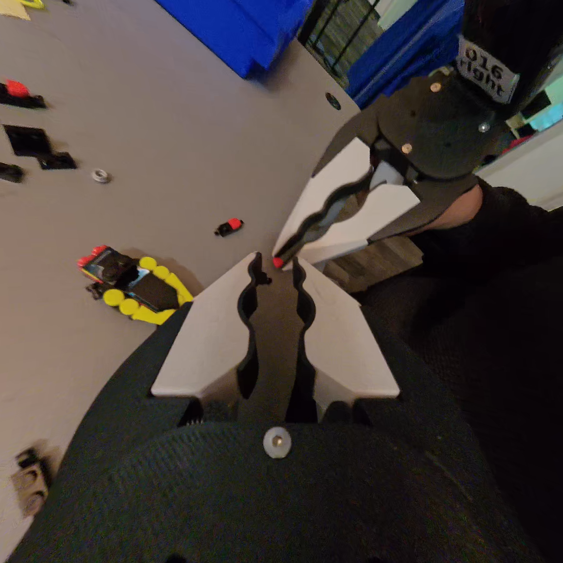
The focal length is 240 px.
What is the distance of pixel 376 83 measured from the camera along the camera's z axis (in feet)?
3.815

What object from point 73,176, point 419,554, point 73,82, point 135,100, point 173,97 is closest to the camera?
point 419,554

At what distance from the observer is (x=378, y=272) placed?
1.566m

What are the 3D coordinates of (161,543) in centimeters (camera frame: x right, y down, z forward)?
(-1.9, 4.2, 3.8)

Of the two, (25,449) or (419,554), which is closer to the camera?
(419,554)

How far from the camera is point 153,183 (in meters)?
0.168

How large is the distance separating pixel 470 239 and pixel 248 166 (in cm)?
25.4

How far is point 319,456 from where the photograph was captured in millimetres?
48

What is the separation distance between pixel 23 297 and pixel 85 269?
31 millimetres

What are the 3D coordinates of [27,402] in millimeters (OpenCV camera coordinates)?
(-109, 52, 101)

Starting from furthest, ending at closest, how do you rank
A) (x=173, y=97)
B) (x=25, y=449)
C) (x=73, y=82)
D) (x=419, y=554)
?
(x=173, y=97) > (x=73, y=82) > (x=25, y=449) > (x=419, y=554)

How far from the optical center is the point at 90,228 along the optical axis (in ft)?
0.450

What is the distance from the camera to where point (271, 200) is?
0.229 meters

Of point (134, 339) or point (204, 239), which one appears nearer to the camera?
point (134, 339)

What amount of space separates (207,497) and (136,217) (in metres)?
0.159

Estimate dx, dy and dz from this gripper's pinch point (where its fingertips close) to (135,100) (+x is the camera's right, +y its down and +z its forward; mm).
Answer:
(-114, -127, 32)

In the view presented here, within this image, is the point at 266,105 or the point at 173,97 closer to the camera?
the point at 173,97

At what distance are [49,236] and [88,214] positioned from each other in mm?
23

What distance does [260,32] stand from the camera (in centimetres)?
23.3

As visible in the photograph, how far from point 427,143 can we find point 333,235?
80 millimetres

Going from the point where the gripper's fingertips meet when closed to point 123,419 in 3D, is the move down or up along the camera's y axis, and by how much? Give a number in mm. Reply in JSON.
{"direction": "down", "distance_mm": 48}

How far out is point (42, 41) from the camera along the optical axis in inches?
6.33

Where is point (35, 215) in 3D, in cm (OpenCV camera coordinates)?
(-13.1, -3.5, 12.5)

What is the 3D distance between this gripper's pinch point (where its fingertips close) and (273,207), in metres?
0.093

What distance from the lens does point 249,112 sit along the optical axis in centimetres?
25.7

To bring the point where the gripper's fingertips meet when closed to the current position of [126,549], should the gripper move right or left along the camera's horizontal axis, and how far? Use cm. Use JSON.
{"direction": "left", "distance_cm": 2.4}
